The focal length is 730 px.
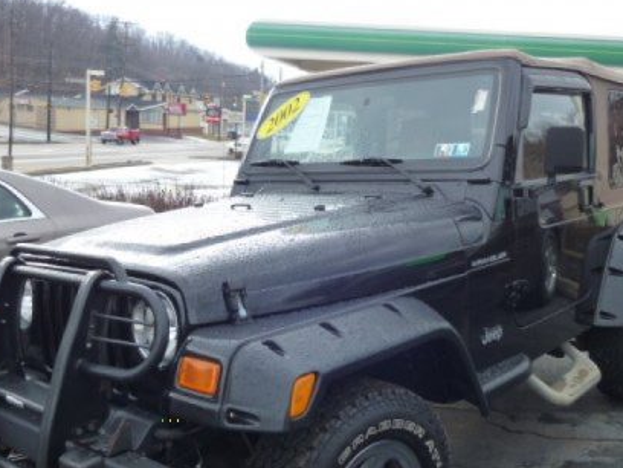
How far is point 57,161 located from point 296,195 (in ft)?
130

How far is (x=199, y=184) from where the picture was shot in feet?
81.0

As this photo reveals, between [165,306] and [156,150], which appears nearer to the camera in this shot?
[165,306]

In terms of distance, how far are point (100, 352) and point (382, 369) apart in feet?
3.79

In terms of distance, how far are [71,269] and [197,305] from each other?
0.59m

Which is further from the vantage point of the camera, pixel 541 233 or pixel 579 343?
pixel 579 343

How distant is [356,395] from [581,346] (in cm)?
279

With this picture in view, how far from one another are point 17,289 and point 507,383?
2223 mm

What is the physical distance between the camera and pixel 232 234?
296 cm

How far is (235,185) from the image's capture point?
4.34 metres

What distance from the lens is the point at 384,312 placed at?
282 centimetres

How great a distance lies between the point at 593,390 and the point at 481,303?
2.45m

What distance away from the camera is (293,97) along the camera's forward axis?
4330mm

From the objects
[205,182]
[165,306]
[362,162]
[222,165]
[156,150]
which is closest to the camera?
[165,306]

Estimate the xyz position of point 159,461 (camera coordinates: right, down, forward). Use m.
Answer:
(-0.54, 0.80, 2.60)

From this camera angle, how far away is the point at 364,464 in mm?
2699

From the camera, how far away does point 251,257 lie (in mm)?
2689

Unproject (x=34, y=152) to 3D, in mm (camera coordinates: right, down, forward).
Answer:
(-18220, -5362, 49374)

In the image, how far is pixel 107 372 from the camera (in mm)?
2479

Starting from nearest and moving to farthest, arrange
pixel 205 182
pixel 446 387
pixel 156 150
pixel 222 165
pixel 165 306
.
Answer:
pixel 165 306 < pixel 446 387 < pixel 205 182 < pixel 222 165 < pixel 156 150

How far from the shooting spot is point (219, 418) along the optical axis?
232 cm

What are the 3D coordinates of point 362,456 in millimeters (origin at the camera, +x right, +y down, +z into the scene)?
(186, 808, 2644)

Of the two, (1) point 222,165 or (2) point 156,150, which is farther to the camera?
(2) point 156,150
